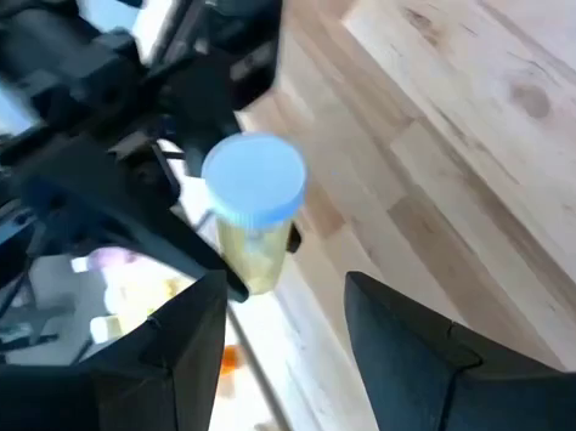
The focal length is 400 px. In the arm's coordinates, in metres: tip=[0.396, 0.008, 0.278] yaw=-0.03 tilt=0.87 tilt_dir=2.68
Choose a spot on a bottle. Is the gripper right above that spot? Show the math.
Bottle: at (257, 237)
Where the gripper would land: (544, 239)
Offset right in the image ≈ -0.006 m
Offset up in the image ≈ 0.015 m
Image right, in the arm's axes = (cos(yaw), sin(yaw)) = (cos(-0.03), sin(-0.03)) = (1.000, -0.030)
Image up, in the arm's axes = (-sin(yaw), cos(yaw)) = (0.030, 1.000)
Move = offset right · image right + offset up · image up = -0.006 · (1.000, -0.030) + 0.015 · (0.030, 1.000) = (-0.006, 0.015) m
New position = tip + move = (0.396, 0.008) + (-0.006, 0.015) = (0.390, 0.023) m
Length of the move = √((-0.006)² + 0.015²) = 0.016 m
Lined up (within 0.02 m)? 0.016 < 0.02, so yes
